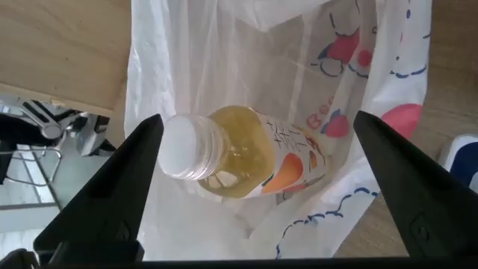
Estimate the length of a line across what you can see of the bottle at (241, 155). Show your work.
True span ≈ 6.0 cm
Edge pixels: (241, 107), (241, 197)
Span in pixels = 197 − 107 = 90 px
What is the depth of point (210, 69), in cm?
23.3
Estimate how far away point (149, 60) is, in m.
0.199
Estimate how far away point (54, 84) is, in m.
0.491
